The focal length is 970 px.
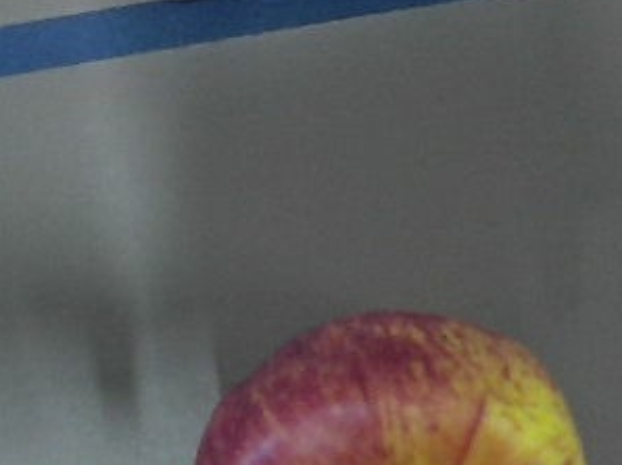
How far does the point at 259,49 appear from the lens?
193 millimetres

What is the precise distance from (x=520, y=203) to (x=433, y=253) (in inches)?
0.82

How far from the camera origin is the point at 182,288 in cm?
19.7

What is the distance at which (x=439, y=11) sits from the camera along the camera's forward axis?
193 millimetres

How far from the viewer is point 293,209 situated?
0.644 ft

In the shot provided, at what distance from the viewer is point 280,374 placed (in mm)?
161

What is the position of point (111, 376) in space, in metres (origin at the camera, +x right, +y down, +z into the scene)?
(-0.041, 0.029, 0.198)

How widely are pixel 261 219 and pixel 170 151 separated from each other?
0.91 inches

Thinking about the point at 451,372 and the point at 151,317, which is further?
the point at 151,317

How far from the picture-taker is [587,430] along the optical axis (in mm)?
204

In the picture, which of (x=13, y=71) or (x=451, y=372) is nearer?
(x=451, y=372)

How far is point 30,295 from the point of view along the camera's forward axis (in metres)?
0.20

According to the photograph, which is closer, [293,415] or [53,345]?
[293,415]

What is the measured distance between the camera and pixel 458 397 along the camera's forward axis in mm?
148

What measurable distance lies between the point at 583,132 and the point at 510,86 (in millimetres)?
18

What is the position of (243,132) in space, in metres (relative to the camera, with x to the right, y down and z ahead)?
(-0.014, -0.020, 0.194)

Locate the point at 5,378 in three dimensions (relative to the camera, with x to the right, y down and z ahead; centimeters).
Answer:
(-6.2, 3.0, 19.7)

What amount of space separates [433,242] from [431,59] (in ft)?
0.12

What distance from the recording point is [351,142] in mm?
195

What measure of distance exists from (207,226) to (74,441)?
2.04 inches
